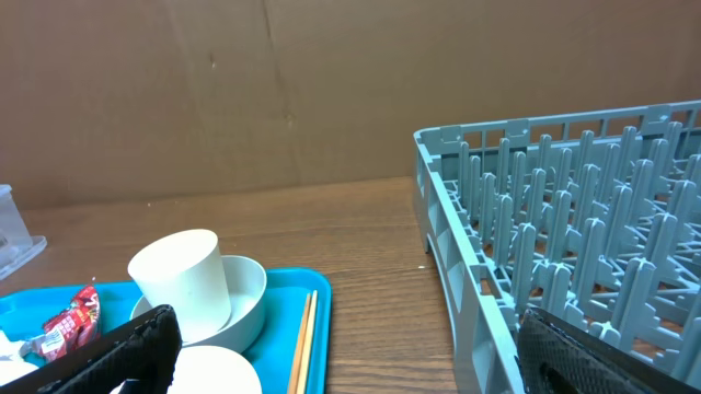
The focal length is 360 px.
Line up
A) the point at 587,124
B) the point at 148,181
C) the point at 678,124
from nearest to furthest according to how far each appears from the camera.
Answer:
the point at 678,124, the point at 587,124, the point at 148,181

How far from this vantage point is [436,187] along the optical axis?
344 millimetres

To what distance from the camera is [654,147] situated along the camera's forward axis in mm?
419

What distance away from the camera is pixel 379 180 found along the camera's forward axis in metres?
0.62

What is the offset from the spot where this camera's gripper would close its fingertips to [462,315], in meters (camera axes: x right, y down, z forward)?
(0.080, 0.049, 0.151)

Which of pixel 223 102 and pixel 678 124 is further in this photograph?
pixel 223 102

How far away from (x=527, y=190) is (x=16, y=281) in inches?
27.10

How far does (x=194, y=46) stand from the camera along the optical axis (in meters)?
0.54

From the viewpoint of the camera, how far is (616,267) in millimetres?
332

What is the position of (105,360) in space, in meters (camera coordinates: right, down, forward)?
(-0.046, 0.031, 0.067)

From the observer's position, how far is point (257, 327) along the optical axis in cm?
31.9

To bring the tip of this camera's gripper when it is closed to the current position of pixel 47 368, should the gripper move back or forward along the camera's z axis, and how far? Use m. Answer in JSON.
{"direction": "back", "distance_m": 0.034}

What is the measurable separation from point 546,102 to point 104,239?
0.73 metres

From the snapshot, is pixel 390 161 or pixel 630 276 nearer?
pixel 630 276

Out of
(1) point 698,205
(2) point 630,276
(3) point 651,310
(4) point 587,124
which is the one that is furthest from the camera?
(4) point 587,124

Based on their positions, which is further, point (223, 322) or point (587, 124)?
point (587, 124)

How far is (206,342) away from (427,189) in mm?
259

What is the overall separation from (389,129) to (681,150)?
42.2 cm

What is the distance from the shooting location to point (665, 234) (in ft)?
0.90

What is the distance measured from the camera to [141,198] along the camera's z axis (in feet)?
2.22

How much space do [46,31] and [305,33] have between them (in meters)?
0.41

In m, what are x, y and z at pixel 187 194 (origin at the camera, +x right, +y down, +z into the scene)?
(-0.299, -0.002, 0.663)

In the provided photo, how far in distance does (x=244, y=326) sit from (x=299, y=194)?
329mm

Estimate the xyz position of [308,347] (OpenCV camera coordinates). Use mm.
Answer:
(-33, 129, 301)

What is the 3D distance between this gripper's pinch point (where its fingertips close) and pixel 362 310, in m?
0.27

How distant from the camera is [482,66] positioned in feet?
1.76

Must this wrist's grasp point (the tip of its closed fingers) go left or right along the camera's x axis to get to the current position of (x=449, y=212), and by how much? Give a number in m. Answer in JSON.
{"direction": "right", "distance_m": 0.086}
